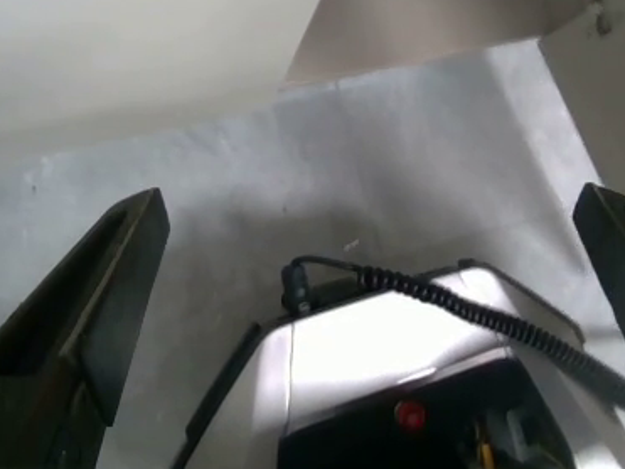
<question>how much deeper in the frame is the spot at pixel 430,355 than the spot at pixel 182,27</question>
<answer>0.157m</answer>
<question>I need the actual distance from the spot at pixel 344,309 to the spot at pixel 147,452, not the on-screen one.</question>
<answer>0.362m</answer>
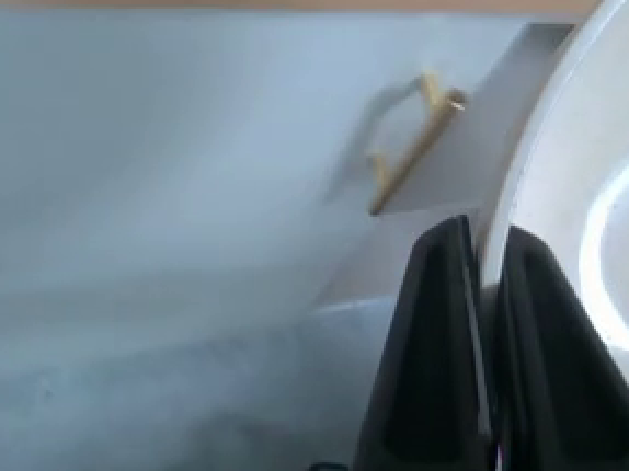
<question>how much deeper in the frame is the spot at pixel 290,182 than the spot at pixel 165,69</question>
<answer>0.157m</answer>
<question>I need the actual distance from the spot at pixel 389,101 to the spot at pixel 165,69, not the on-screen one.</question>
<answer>0.127m</answer>
